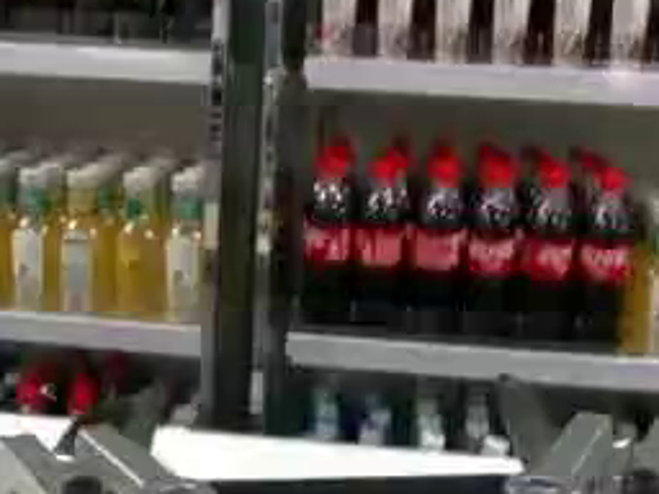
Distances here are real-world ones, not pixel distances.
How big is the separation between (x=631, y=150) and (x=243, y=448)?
96.8 centimetres

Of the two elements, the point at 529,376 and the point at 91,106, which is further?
the point at 91,106

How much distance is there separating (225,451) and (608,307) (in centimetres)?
67.3

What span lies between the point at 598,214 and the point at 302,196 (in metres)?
0.377

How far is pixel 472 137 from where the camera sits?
4.423 feet

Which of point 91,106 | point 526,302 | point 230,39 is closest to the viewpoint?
point 230,39

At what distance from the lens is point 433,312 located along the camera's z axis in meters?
1.120

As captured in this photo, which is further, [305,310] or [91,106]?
[91,106]

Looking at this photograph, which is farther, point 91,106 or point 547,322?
point 91,106

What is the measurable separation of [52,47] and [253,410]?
533 mm

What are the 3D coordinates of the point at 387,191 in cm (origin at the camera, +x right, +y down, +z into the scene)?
(7.4, -7.2, 110.4)

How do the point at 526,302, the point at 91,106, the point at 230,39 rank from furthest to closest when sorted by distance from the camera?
1. the point at 91,106
2. the point at 526,302
3. the point at 230,39

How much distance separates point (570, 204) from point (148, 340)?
57.1 centimetres

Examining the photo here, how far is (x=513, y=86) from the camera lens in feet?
3.464

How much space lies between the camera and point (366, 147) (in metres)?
1.340

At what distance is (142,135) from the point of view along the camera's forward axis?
140.2 cm

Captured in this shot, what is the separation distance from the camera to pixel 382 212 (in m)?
1.105

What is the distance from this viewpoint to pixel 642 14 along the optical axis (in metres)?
1.062

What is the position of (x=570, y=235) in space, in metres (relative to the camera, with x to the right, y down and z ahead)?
(0.305, -0.015, 1.089)

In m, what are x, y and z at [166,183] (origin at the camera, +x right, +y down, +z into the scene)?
(-0.225, -0.087, 1.166)

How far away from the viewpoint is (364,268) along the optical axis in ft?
3.659

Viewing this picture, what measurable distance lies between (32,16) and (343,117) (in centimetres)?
48.4

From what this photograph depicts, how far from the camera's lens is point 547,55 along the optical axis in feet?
3.632
